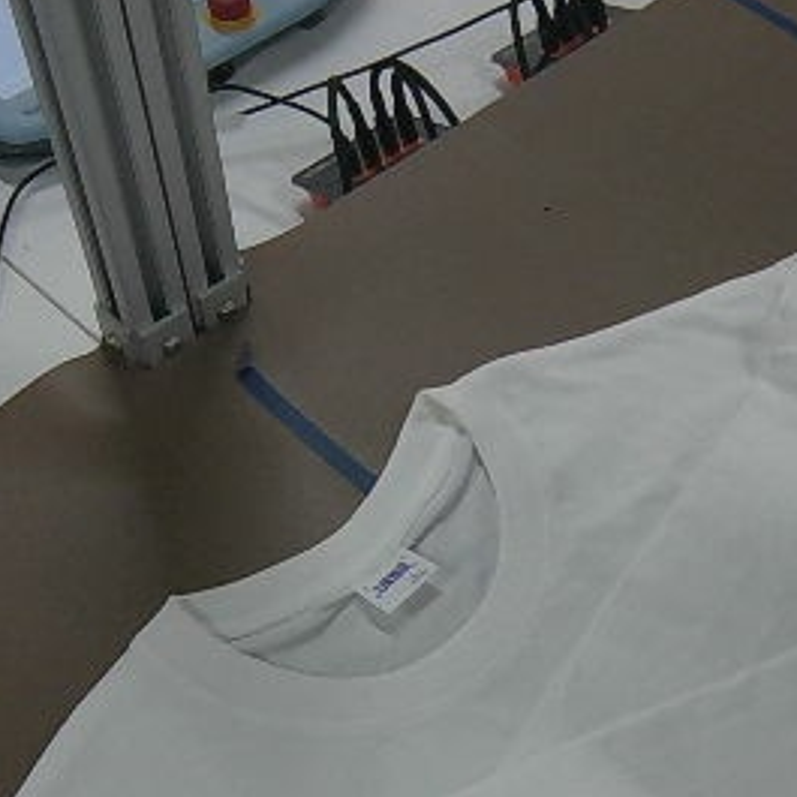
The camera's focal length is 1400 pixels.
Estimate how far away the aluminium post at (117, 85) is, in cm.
54.5
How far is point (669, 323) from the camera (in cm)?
67.9
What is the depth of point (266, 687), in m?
0.560
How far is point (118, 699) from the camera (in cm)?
55.5
